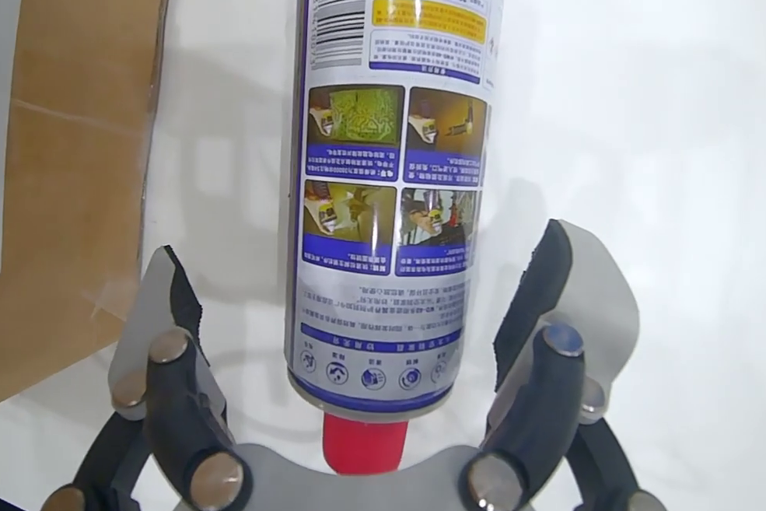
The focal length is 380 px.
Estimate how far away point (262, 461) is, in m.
0.062
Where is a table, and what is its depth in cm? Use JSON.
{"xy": [701, 113], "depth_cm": 13.8}
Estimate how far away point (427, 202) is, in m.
0.105
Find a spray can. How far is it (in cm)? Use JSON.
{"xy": [395, 113], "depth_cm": 9.9}
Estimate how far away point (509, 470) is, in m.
0.058
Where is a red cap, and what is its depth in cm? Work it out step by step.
Position in the image: (362, 440)
Endpoints: (323, 443), (403, 450)
Apparent size = √((403 - 323)² + (450 - 443)²) = 80 px
Actual size ≈ 3.1 cm
Depth = focal length · actual size / apparent size = 380 · 3.1 / 80 = 14.7 cm
